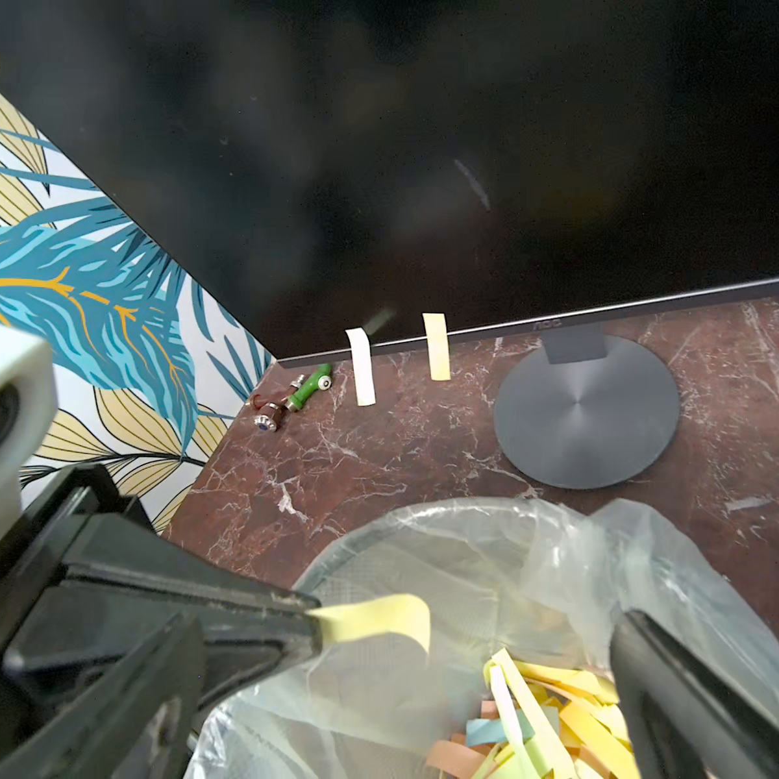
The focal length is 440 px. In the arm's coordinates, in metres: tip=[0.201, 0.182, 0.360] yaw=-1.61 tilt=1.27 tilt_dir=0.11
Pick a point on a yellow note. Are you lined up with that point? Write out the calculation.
Yellow note: pixel (396, 612)
Spot straight below the gripper: below the image
Error right in the image ≈ -0.022 m
Error up in the image ≈ 0.018 m
Image right, in the arm's axes = (cos(yaw), sin(yaw)) = (cos(-1.61), sin(-1.61)) = (-0.039, -0.999)
Image up, in the arm's axes = (-sin(yaw), cos(yaw)) = (0.999, -0.039)
Move = error right × image right + error up × image up = -0.022 × (-0.039, -0.999) + 0.018 × (0.999, -0.039) = (0.019, 0.021) m
New position = tip + move = (0.201, 0.182) + (0.019, 0.021) = (0.220, 0.203) m
Length of the move = √(0.019² + 0.021²) = 0.028 m
Lined up (within 0.02 m)? 0.028 ≥ 0.02, so no
